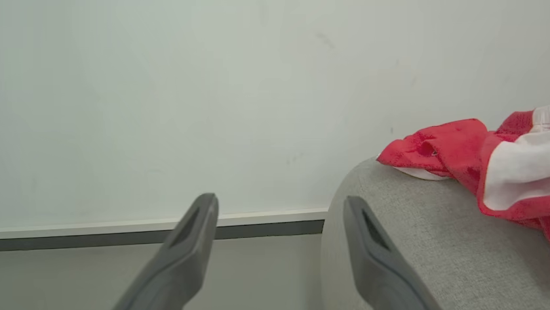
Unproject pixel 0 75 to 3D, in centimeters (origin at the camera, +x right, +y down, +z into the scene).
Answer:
(-50.5, -14.6, 59.7)

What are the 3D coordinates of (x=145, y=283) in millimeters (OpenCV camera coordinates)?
(-31, 30, 73)

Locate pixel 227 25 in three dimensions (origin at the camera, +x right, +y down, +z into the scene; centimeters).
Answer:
(-8.0, -21.6, 55.8)

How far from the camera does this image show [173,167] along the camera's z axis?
2.244 ft

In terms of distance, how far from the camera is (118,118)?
2.083 ft

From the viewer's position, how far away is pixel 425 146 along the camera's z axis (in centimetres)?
33.4

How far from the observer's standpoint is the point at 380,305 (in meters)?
0.075

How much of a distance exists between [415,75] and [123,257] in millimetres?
745

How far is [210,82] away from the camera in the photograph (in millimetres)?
602

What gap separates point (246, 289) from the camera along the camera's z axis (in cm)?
63.5

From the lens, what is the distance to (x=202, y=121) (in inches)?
25.09

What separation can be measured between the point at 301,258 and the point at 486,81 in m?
0.511

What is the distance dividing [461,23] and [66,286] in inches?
36.83

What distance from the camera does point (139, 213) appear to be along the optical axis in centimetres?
74.1

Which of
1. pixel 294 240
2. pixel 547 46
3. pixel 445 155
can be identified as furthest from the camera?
pixel 294 240

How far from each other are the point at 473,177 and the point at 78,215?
2.626 feet

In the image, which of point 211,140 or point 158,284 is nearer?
point 158,284

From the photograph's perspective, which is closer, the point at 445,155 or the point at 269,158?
the point at 445,155

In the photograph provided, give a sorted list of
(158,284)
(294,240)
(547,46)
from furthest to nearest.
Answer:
(294,240) > (547,46) > (158,284)

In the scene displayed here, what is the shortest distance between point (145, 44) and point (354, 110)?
15.57 inches

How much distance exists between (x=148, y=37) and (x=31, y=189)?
17.84 inches

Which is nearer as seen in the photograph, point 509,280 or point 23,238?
point 509,280

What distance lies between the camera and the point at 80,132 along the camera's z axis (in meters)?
0.650
